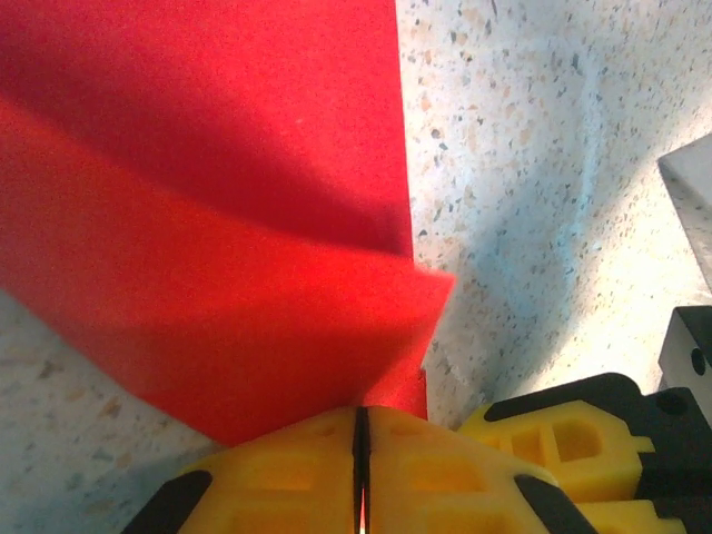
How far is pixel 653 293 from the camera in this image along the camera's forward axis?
0.23 meters

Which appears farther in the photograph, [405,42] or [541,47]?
[541,47]

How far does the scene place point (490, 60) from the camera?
0.298 ft

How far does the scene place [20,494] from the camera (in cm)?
5.5

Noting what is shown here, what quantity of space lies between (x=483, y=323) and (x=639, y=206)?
0.11 m

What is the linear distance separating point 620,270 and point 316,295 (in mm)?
163

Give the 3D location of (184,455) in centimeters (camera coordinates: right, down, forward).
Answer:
(-2.8, 3.1, 6.9)

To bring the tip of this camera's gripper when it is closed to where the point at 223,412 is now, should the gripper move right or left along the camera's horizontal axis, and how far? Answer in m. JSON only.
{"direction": "left", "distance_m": 0.023}

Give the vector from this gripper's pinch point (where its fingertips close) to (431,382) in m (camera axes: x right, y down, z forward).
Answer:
(0.018, -0.005, 0.018)

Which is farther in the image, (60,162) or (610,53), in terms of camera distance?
(610,53)

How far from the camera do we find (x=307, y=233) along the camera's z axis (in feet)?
0.23

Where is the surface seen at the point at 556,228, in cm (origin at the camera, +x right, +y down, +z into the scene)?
(6.2, -1.2, 13.4)

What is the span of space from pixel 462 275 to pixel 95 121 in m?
0.08

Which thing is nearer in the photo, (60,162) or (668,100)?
(60,162)

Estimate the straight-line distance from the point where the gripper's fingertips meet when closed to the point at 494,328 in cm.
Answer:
5.3

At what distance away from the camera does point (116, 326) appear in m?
0.06

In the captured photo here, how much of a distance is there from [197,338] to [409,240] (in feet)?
0.15

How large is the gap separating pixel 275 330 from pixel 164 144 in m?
0.03

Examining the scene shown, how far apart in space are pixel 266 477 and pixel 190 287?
3.1 cm

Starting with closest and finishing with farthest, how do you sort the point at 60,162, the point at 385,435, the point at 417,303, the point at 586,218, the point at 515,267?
the point at 60,162 < the point at 385,435 < the point at 417,303 < the point at 515,267 < the point at 586,218

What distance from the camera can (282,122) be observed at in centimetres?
6.4

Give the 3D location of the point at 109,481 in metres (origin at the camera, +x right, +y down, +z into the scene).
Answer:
(-0.036, 0.031, 0.062)

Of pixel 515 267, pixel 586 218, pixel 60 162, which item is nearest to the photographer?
pixel 60 162

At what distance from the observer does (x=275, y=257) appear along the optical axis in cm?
6.8

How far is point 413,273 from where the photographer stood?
0.09 m

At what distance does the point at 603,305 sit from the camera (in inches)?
7.21

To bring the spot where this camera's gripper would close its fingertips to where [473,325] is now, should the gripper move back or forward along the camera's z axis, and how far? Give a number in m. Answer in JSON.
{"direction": "forward", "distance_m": 0.024}
